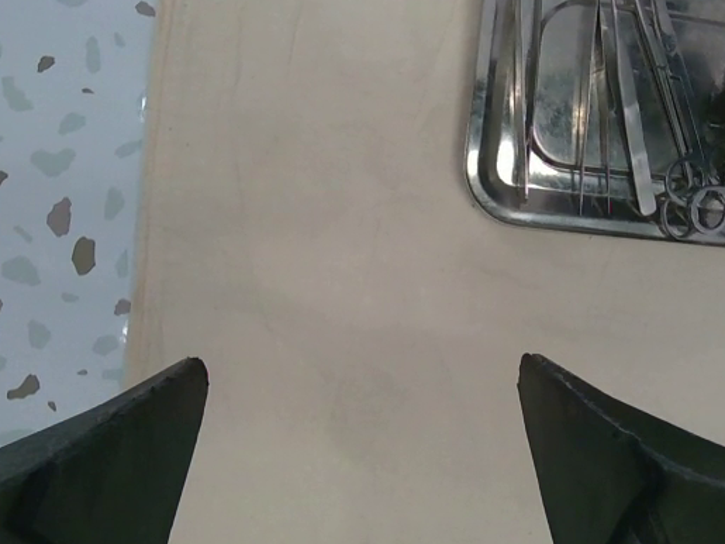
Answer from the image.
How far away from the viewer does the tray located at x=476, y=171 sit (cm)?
30.5

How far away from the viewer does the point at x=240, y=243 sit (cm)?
30.6

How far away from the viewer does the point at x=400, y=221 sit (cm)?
31.0

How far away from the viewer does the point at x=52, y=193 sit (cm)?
29.6

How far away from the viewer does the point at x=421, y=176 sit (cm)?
30.6

